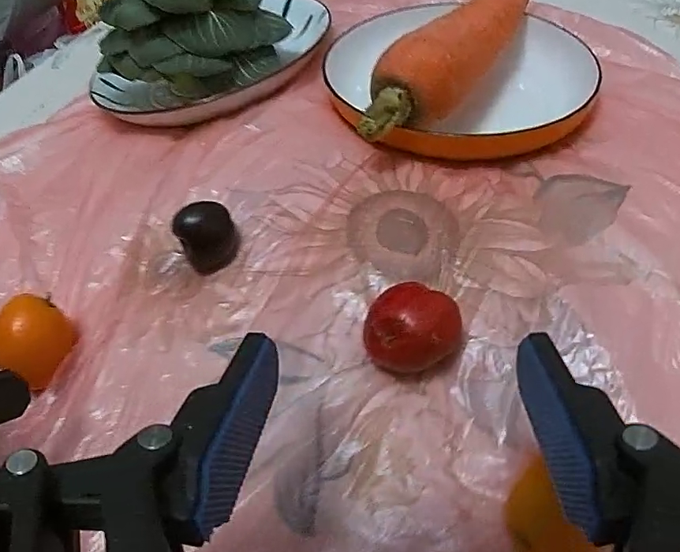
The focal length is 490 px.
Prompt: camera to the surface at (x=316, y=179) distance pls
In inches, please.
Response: 9.4 in

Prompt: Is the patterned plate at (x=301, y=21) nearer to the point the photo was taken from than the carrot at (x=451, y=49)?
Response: no

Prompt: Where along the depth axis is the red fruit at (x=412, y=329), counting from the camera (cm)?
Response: 15.9 cm

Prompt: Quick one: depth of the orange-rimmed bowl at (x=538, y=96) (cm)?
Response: 24.7 cm

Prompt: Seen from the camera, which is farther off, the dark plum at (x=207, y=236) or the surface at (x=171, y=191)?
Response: the surface at (x=171, y=191)

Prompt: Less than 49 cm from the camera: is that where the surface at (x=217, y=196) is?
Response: yes

